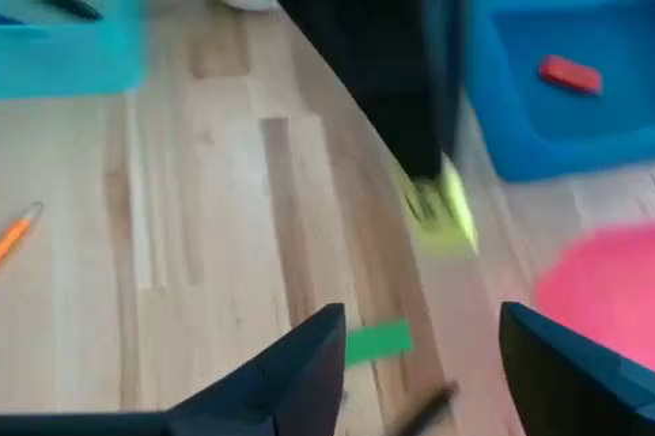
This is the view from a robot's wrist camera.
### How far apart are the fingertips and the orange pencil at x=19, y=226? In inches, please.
11.1 inches.

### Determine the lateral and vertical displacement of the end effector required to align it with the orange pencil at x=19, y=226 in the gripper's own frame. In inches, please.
9.2 inches to the left, 1.0 inches down.

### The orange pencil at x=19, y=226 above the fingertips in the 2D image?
Yes.

